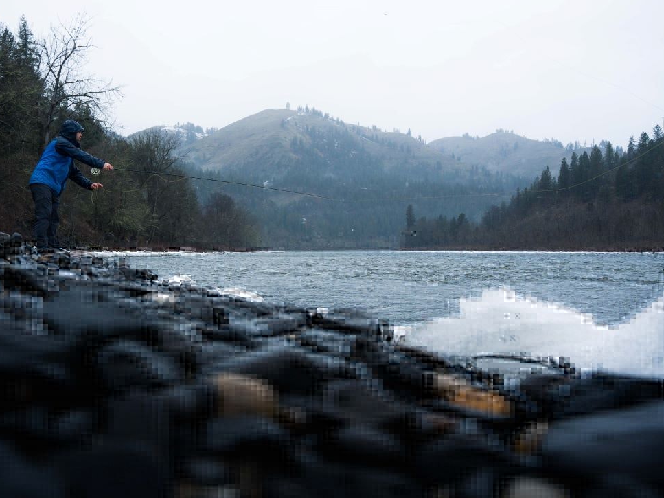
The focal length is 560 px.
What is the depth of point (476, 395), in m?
1.791
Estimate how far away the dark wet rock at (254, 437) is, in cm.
135.2
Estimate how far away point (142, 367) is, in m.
1.502
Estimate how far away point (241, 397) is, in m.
1.472
